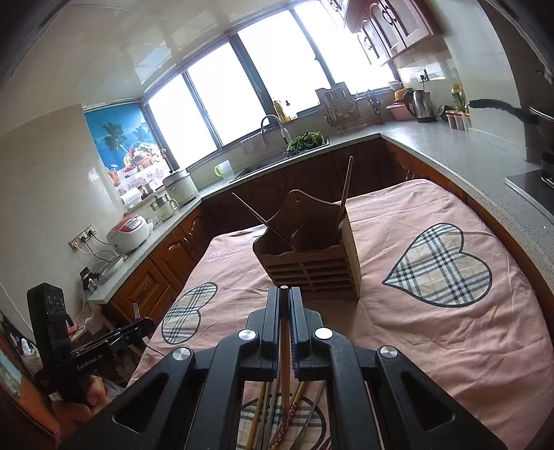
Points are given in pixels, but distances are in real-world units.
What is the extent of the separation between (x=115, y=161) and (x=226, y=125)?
1.23m

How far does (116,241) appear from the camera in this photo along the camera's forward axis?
1.13 metres

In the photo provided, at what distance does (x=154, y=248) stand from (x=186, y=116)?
169.5 centimetres

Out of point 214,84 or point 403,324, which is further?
point 214,84

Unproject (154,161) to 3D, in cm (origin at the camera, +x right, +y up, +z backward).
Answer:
(-146.0, 87.1, -201.7)

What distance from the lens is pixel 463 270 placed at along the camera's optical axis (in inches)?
9.85

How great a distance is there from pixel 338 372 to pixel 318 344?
0.059ft

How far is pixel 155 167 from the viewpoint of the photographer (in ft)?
6.69

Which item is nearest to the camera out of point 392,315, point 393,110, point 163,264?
point 392,315

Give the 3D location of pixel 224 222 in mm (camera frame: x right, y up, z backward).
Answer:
(-470, 125, -1725)

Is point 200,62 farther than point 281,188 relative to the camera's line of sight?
Yes

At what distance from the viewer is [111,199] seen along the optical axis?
135.2 cm

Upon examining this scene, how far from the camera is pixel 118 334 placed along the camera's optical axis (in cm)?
16.1

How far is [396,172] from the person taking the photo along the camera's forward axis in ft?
3.54

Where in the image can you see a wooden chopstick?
(284, 346)

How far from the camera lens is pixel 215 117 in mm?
1964

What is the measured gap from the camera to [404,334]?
0.24m
